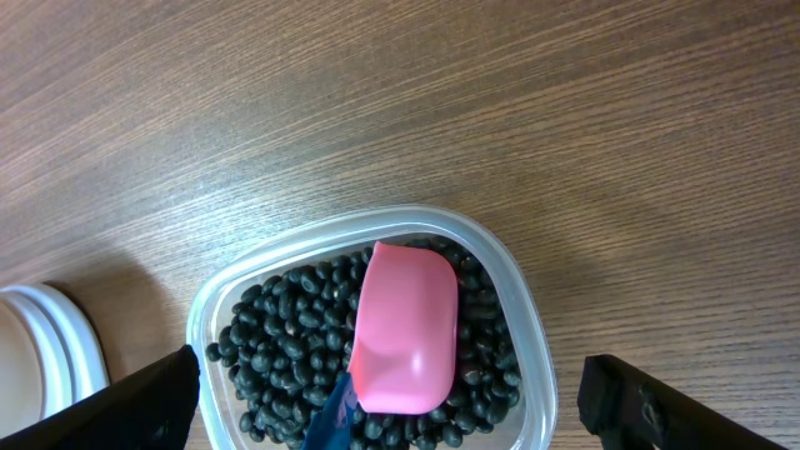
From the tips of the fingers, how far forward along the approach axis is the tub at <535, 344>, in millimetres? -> 42 millimetres
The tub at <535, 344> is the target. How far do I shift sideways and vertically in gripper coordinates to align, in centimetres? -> right 5.0 centimetres, down 2.8 centimetres
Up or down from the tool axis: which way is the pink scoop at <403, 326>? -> down
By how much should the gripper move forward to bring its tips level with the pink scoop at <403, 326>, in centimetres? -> 5.5 centimetres
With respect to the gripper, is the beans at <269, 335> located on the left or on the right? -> left
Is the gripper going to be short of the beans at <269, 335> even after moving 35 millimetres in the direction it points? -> yes
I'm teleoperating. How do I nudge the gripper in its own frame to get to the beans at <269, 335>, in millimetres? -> left 62 millimetres, down 61 millimetres, forward 85 millimetres
